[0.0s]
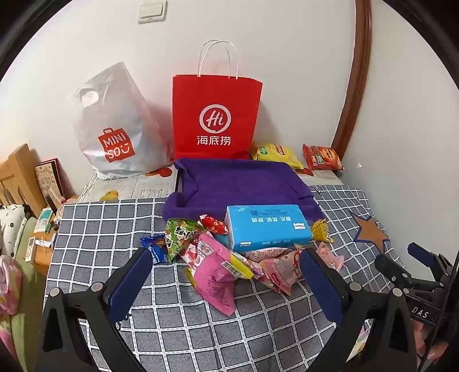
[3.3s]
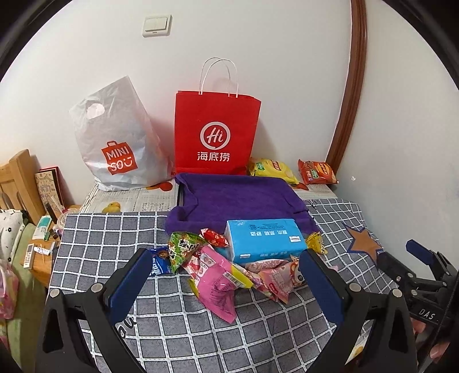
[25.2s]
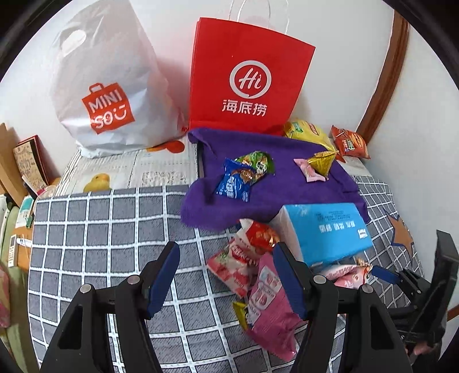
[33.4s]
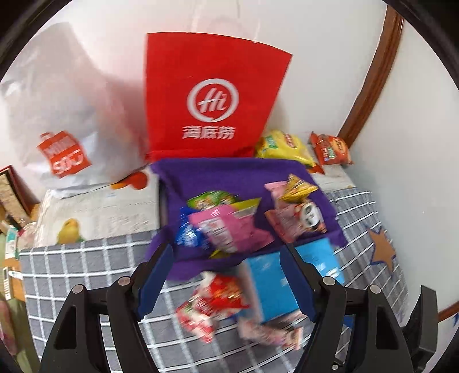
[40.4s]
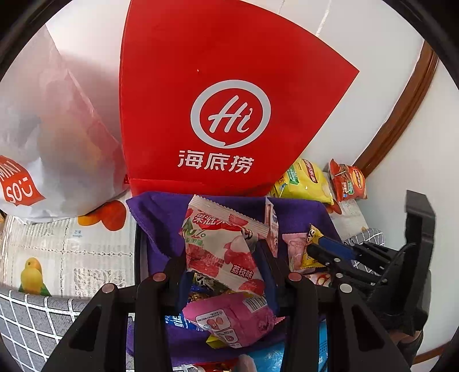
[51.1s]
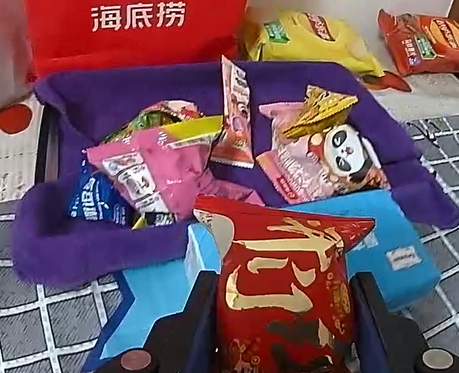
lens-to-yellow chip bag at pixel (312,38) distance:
0.48 metres.
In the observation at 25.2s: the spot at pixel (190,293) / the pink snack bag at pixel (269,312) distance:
0.10 metres.
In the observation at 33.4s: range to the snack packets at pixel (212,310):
0.19 metres.
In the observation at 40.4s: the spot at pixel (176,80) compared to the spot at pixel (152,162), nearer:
The spot at pixel (176,80).
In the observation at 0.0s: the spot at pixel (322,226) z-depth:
0.33 metres.
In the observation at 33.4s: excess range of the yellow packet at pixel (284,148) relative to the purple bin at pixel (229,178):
0.06 metres.
